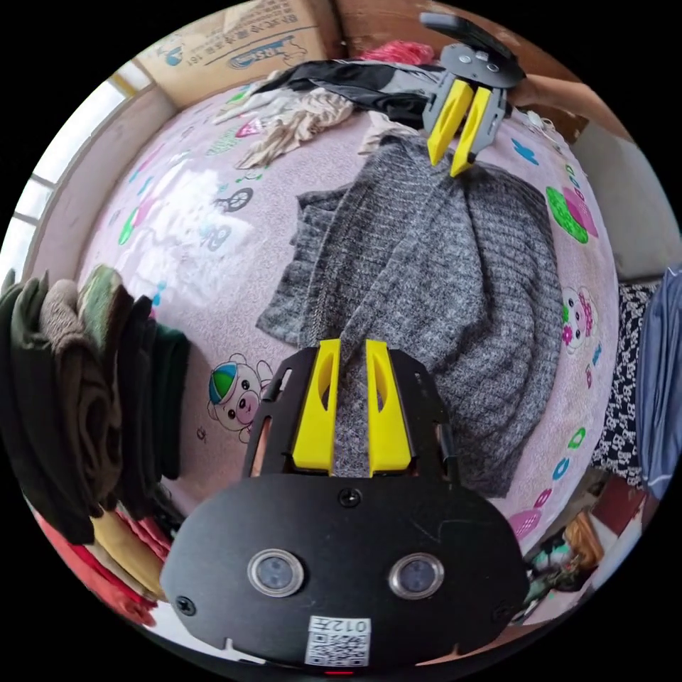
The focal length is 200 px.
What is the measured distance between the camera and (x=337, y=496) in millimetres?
48

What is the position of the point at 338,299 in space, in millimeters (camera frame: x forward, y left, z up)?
(224, 7, 54)

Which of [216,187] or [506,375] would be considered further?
[216,187]

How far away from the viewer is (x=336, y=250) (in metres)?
0.23

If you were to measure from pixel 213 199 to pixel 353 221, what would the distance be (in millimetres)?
316

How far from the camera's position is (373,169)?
0.23 m

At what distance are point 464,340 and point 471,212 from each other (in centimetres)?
17.7

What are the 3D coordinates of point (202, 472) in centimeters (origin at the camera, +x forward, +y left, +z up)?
(23.6, 23.1, -20.4)

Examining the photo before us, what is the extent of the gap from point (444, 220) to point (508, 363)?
0.19 meters

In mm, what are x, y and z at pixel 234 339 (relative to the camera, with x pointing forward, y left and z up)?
(247, 149, 11)

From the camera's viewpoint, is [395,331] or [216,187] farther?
[216,187]

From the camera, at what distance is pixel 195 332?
0.848ft

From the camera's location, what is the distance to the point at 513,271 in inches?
7.15

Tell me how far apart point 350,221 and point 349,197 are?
42mm

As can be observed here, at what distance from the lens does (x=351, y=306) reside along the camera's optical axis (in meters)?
0.22

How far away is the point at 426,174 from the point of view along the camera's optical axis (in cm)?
20.8

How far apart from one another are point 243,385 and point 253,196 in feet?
1.05

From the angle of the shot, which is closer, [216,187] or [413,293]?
[413,293]

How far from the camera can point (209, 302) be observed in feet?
0.85

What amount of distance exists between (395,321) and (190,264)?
356mm

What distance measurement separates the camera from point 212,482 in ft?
0.76
